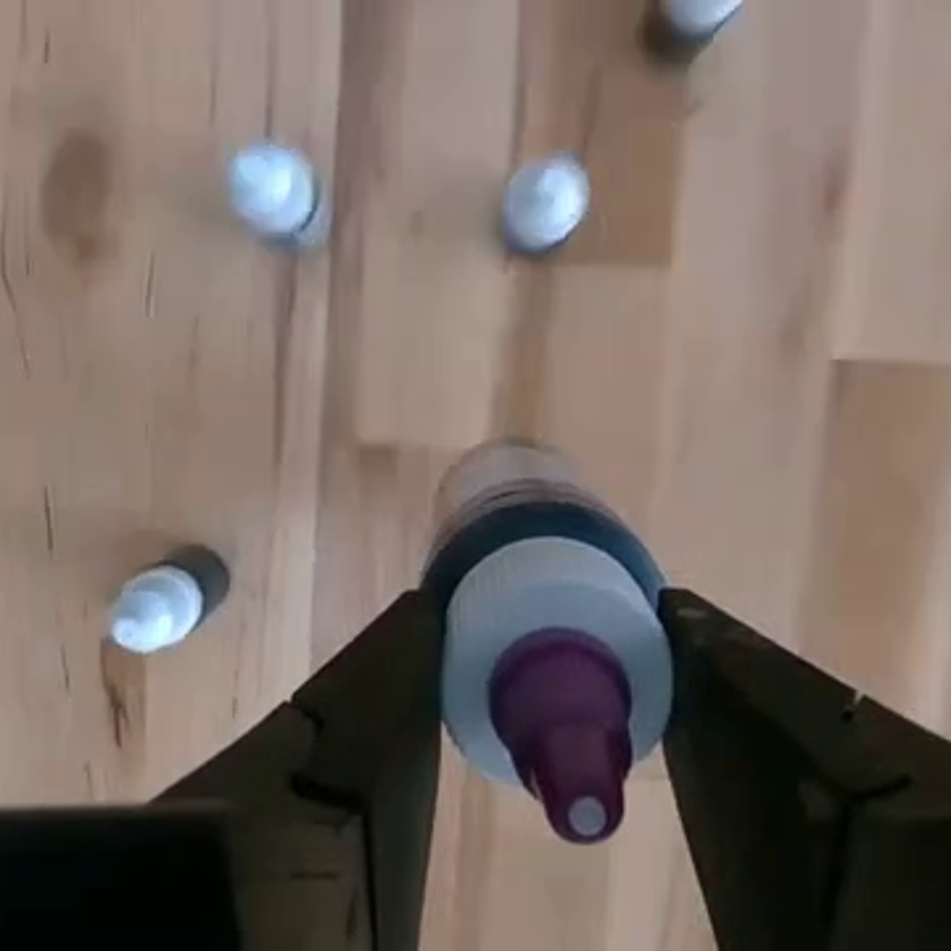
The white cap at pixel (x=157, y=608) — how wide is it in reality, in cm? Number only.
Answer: 2.1
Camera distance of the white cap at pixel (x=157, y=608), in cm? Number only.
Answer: 19.3
